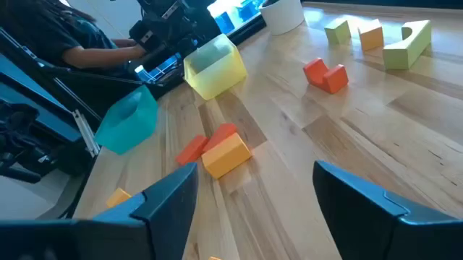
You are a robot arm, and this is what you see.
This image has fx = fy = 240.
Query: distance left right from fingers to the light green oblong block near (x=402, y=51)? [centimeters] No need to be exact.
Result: It's 19 centimeters right.
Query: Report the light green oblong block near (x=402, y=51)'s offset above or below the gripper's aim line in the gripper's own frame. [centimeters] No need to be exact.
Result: Shift 5 centimeters up.
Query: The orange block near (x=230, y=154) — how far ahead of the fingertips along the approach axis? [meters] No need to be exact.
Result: 0.19 meters in the pointing direction.
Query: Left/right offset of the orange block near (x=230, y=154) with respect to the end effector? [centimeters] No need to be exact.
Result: For the orange block near (x=230, y=154): 2 centimeters left.
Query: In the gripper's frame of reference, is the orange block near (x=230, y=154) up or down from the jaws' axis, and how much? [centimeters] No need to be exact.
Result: You'd move 8 centimeters down.
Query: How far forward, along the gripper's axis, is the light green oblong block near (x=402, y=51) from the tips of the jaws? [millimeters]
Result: Around 201 millimeters to go.
